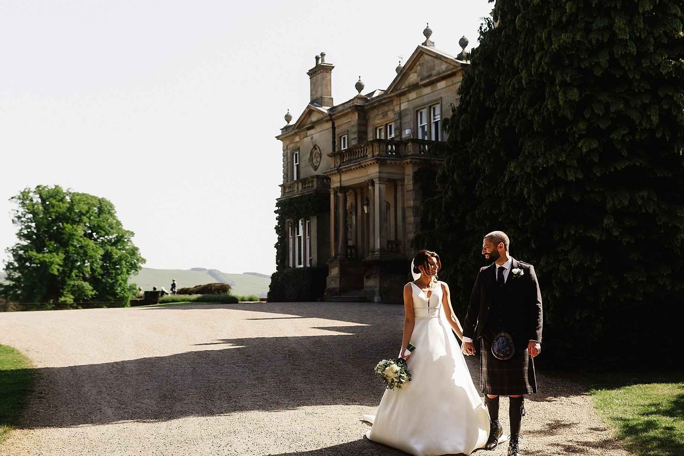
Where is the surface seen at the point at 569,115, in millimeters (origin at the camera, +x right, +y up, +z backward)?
(3758, 1863, -11936)

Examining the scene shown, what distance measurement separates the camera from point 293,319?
67.4 feet

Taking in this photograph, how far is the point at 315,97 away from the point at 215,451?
117ft

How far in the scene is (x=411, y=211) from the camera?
30023 millimetres

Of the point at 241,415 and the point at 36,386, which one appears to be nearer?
the point at 241,415

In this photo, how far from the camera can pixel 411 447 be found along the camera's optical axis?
7.04 metres

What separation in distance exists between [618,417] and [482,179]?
5433 millimetres

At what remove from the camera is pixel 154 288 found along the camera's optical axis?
40020mm

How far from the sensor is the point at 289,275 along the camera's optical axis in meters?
35.2

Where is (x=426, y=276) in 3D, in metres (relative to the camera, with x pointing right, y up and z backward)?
(0.87, -0.51, -7.34)

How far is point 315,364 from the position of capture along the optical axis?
42.3 feet

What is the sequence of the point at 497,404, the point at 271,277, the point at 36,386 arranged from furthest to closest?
the point at 271,277 > the point at 36,386 > the point at 497,404

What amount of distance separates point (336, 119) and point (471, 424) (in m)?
31.8

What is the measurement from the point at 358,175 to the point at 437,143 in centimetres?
1695

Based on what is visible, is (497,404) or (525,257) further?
(525,257)

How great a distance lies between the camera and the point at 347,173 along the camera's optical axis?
106 feet

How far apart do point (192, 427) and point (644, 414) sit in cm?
570

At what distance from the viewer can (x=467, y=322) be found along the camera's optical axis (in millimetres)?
7414

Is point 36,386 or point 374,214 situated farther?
point 374,214

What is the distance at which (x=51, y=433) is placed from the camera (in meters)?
8.15

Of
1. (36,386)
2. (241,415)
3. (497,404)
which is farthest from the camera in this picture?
(36,386)

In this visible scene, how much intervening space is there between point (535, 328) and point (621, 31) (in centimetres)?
677

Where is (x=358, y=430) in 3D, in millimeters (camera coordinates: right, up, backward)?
(182, -2328, -8155)
